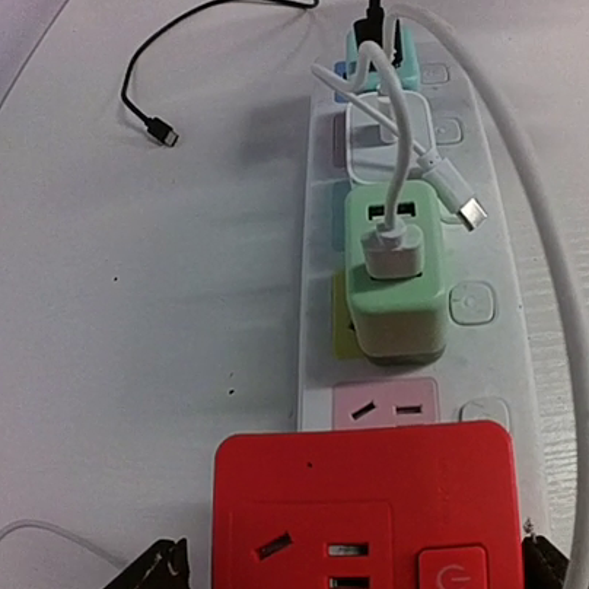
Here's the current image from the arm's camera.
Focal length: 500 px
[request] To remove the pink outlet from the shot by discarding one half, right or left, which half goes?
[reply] right
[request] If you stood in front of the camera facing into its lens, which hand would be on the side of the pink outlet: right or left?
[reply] left
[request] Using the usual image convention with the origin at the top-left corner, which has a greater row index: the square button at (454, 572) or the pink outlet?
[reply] the square button
